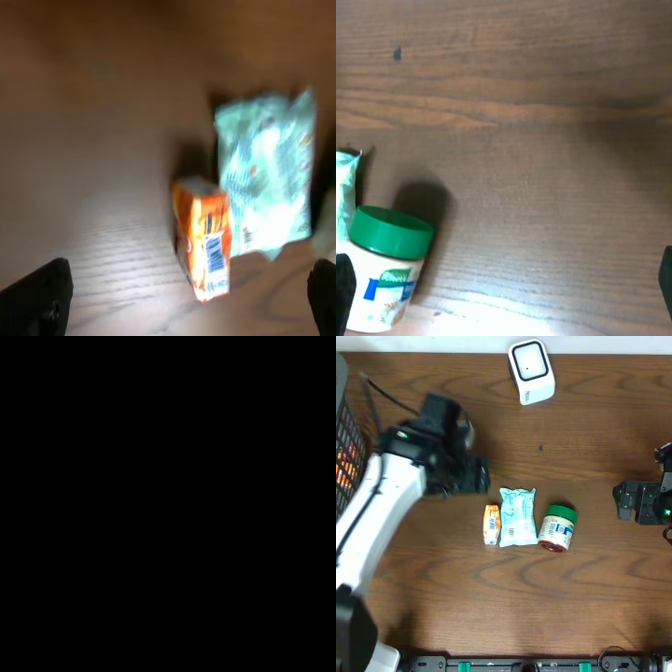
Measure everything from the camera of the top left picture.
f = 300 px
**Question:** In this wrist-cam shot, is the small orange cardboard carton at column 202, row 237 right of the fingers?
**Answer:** yes

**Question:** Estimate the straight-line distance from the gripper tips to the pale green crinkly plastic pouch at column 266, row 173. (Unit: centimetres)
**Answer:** 14.8 centimetres

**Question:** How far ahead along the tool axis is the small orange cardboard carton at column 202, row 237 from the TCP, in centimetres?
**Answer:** 8.4 centimetres

